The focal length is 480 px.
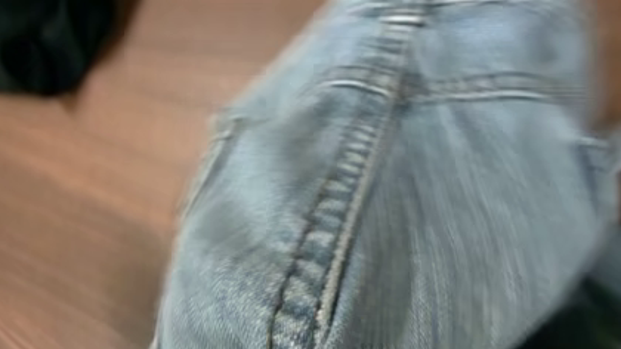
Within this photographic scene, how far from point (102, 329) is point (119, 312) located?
0.064ft

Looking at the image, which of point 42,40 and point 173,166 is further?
point 42,40

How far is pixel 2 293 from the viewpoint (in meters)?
0.422

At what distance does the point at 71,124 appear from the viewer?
43.8 centimetres

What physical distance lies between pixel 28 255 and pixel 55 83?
0.512ft

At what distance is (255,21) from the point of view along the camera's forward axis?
38.0 cm

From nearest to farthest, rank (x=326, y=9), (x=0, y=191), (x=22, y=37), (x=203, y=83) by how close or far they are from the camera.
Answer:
(x=326, y=9) → (x=203, y=83) → (x=22, y=37) → (x=0, y=191)

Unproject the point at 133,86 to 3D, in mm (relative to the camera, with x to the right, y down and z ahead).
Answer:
(-152, -75, 418)

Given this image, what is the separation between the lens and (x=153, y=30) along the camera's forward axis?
0.427 meters

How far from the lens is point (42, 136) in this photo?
0.453 m

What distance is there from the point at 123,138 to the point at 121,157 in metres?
0.017

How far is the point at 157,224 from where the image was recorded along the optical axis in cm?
36.8

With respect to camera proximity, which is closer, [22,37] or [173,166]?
[173,166]

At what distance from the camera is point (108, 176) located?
1.321ft

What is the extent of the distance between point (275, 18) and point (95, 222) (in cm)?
22.1

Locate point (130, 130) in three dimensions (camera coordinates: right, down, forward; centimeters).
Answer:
(-15.1, -3.6, 40.6)

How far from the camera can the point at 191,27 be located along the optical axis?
16.02 inches

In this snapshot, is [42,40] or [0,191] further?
[0,191]

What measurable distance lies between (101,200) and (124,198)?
0.087 ft

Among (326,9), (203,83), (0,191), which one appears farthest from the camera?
(0,191)

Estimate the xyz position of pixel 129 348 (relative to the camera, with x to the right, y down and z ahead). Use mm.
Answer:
(-135, 130, 348)

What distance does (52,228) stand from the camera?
1.363ft

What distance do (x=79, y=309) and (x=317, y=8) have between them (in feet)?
0.984
